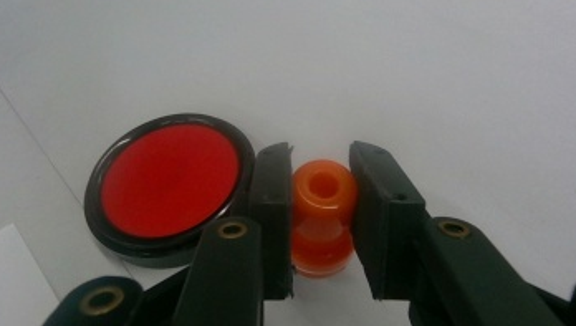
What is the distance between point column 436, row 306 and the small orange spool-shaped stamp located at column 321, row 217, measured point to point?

Around 1.3 inches.

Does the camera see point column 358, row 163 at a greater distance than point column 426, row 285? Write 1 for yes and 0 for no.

1

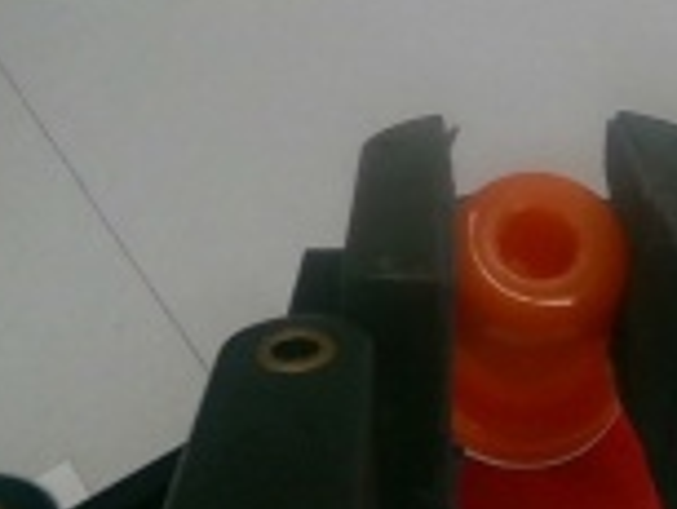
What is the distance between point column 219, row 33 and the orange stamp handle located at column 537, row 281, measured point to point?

Around 5.4 inches.

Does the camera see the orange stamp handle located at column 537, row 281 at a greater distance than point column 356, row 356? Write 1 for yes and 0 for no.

1

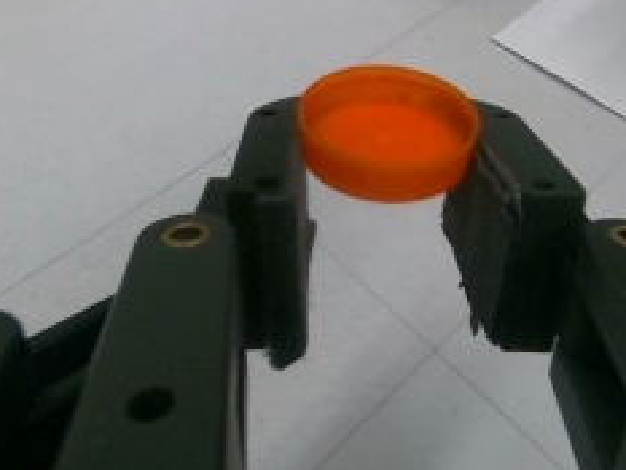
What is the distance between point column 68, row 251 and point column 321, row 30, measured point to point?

Around 4.9 inches.

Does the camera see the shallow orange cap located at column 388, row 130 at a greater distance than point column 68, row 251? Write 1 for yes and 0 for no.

0

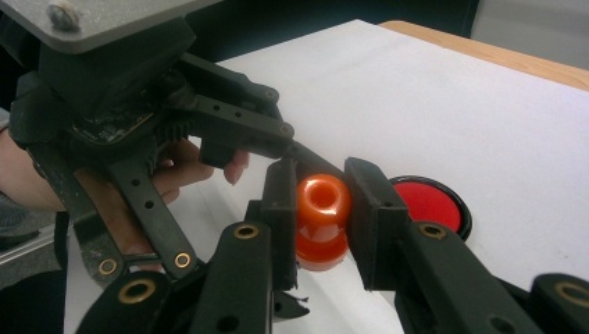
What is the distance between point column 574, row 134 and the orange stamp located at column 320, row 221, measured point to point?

Around 12.0 inches.

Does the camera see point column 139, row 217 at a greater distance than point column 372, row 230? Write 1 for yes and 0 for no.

1

